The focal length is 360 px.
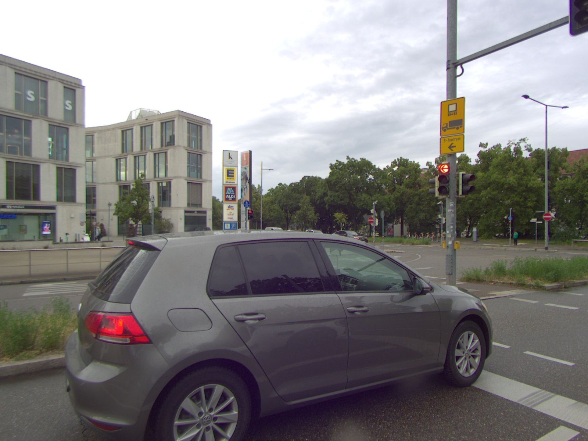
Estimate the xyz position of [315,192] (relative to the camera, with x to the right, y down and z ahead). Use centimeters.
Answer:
(386, -502, 6748)

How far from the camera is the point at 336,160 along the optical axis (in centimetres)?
6426

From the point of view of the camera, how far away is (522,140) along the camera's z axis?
5053 centimetres

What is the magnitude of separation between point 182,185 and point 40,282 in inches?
1530

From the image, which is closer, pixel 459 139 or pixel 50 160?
pixel 459 139

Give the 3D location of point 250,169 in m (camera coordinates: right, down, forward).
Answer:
(-4.82, -5.36, 39.40)

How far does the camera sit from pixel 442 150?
32.2 ft

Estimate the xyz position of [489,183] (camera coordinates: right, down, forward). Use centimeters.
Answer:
(2635, -473, 5054)

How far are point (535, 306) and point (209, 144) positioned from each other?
49.7 meters

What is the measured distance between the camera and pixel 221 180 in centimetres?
3868

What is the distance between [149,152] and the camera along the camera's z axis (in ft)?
163

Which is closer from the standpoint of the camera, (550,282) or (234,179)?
(550,282)

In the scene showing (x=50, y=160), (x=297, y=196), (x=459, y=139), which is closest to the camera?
(x=459, y=139)

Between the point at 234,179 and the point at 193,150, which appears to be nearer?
the point at 234,179

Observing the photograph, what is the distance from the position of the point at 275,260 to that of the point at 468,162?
72264 mm

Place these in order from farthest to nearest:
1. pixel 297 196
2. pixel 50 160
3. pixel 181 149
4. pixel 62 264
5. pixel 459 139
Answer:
1. pixel 297 196
2. pixel 181 149
3. pixel 50 160
4. pixel 62 264
5. pixel 459 139

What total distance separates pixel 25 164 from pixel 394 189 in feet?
171

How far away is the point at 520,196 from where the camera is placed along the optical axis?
4795cm

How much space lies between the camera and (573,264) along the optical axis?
41.2ft

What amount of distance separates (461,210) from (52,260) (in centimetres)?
6130

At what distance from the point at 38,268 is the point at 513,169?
175 feet

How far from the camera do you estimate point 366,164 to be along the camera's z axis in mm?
62516

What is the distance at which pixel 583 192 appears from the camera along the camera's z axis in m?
42.5
